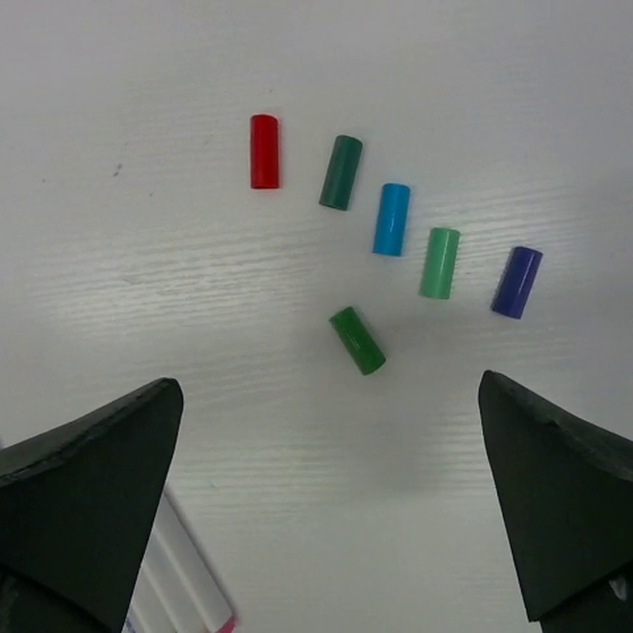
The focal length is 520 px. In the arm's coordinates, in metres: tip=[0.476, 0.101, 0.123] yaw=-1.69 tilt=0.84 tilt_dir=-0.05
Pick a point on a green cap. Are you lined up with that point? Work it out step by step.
Green cap: pixel (442, 249)
Going straight down, the gripper lands at: (350, 357)
Error right in the image ≈ 0.041 m
Error up in the image ≈ 0.047 m
Image right, in the arm's axes = (cos(yaw), sin(yaw)) = (cos(-1.69), sin(-1.69)) = (-0.119, -0.993)
Image up, in the arm's axes = (-sin(yaw), cos(yaw)) = (0.993, -0.119)
Move = error right × image right + error up × image up = 0.041 × (-0.119, -0.993) + 0.047 × (0.993, -0.119) = (0.042, -0.046) m
Goal = tip + move = (0.476, 0.101) + (0.042, -0.046) = (0.518, 0.055) m
Distance to move = √(0.042² + (-0.046)²) = 0.062 m
Lined up (within 0.02 m)? 0.062 ≥ 0.02, so no
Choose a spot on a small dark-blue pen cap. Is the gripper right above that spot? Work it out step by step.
Small dark-blue pen cap: pixel (524, 263)
Going straight down, the gripper lands at: (350, 357)
Error right in the image ≈ 0.075 m
Error up in the image ≈ 0.041 m
Image right, in the arm's axes = (cos(yaw), sin(yaw)) = (cos(-1.69), sin(-1.69)) = (-0.119, -0.993)
Image up, in the arm's axes = (-sin(yaw), cos(yaw)) = (0.993, -0.119)
Move = error right × image right + error up × image up = 0.075 × (-0.119, -0.993) + 0.041 × (0.993, -0.119) = (0.032, -0.079) m
Goal = tip + move = (0.476, 0.101) + (0.032, -0.079) = (0.508, 0.022) m
Distance to move = √(0.032² + (-0.079)²) = 0.085 m
Lined up (within 0.02 m)? 0.085 ≥ 0.02, so no
